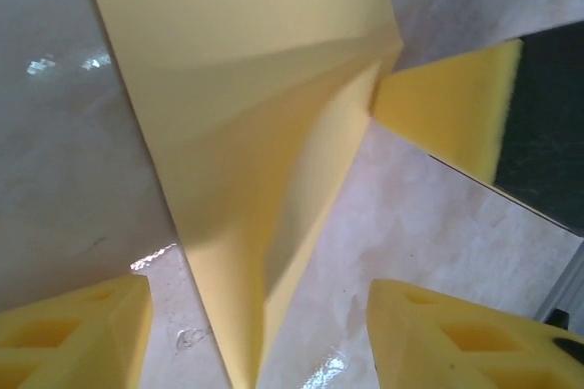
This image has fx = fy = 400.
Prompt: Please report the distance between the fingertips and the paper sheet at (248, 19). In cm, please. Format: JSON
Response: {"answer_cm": 7.0}

